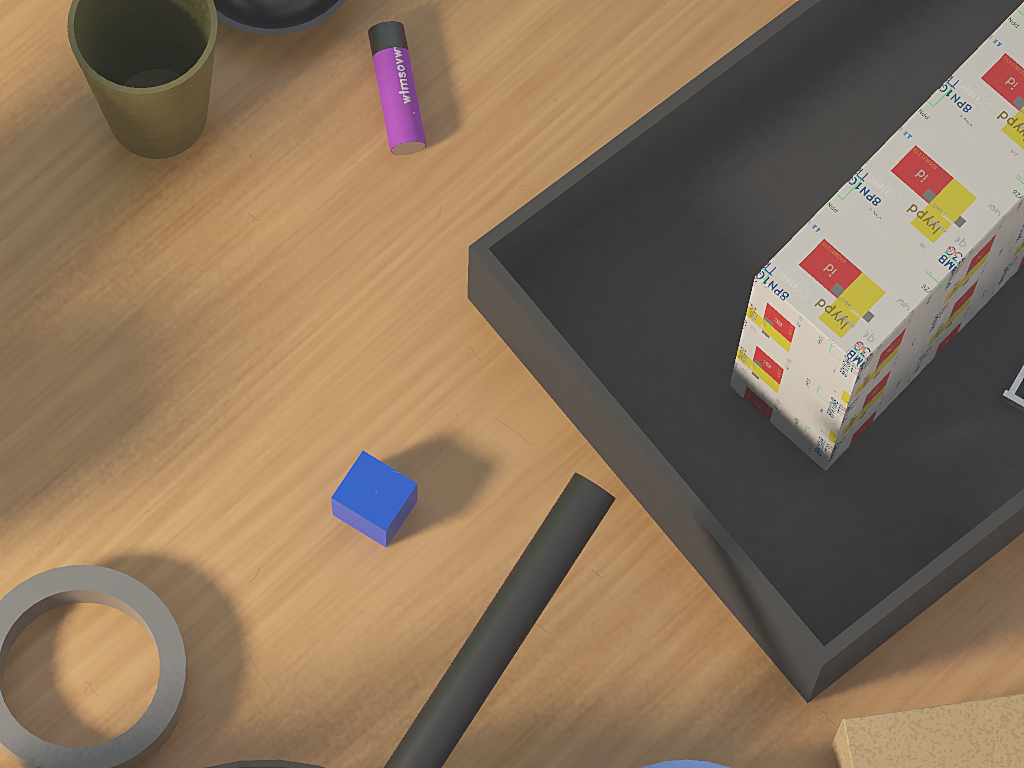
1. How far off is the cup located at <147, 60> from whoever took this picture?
2.00 m
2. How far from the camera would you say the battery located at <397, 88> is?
1.99 m
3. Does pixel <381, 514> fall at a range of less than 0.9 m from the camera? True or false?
false
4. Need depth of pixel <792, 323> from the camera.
1.82 m
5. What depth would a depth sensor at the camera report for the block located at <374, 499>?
1.91 m
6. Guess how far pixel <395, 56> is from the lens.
1.99 m
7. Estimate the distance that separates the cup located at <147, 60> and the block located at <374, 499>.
0.26 m
